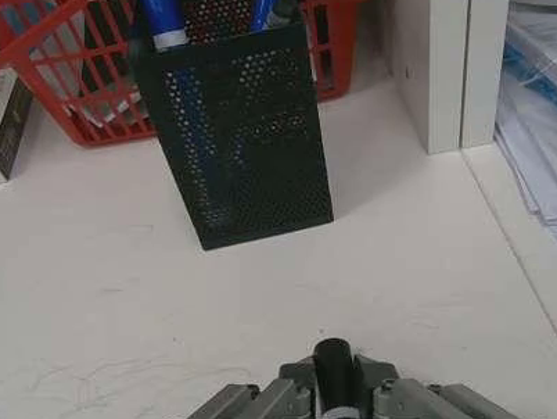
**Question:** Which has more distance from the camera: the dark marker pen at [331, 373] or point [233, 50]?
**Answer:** Point [233, 50] is deeper.

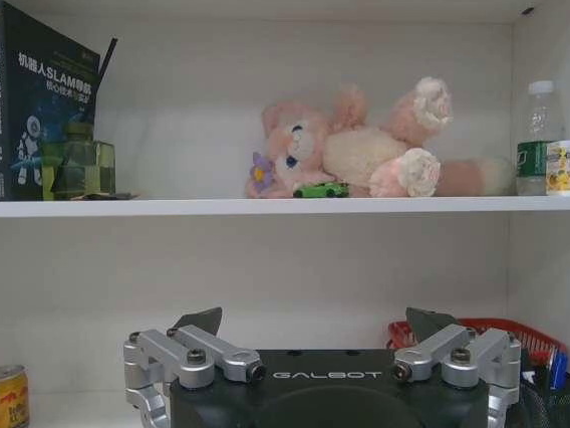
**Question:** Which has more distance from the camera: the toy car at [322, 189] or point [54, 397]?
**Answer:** Point [54, 397] is deeper.

